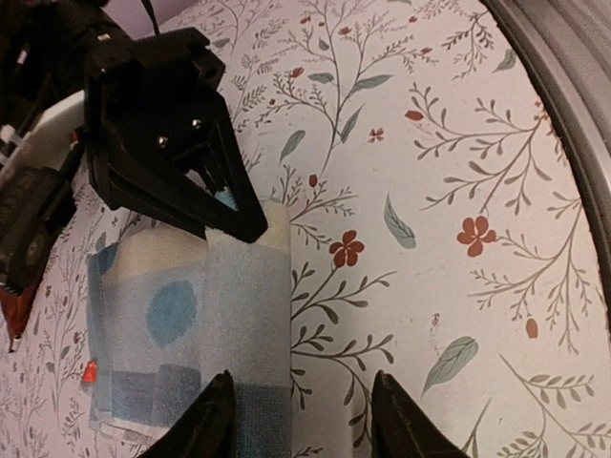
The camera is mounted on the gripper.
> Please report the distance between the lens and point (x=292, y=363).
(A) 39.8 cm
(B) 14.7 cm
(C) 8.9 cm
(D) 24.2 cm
B
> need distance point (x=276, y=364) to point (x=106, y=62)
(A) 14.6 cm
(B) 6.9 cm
A
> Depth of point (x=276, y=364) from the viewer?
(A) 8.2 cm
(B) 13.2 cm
B
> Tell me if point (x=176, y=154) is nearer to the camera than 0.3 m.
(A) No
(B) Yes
B
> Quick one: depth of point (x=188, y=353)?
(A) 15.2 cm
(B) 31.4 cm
A
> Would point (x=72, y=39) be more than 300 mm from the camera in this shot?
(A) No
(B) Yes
A
